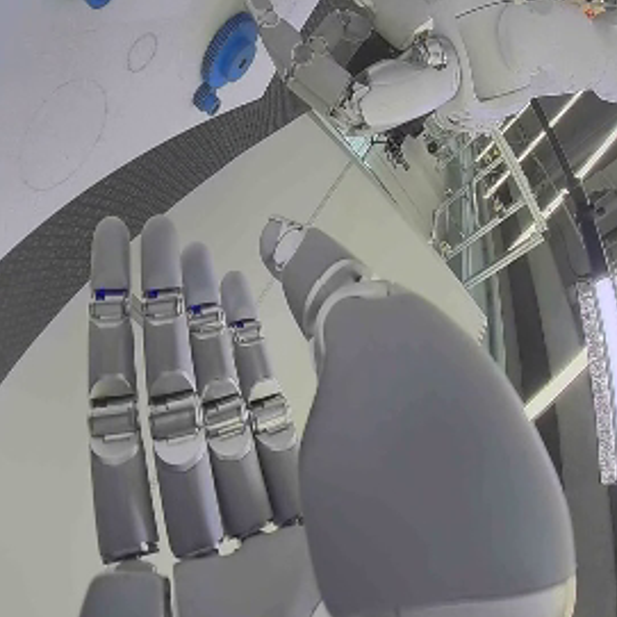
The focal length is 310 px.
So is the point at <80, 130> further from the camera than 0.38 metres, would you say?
no
